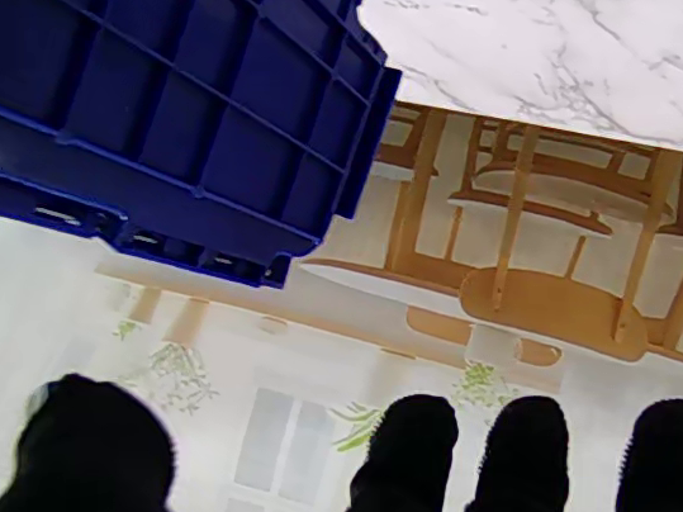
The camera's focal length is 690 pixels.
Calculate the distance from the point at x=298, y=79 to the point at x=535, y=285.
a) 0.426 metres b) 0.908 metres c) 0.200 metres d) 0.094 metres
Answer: a
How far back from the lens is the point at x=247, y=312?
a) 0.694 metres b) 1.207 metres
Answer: a
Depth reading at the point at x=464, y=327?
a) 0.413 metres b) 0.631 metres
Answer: b
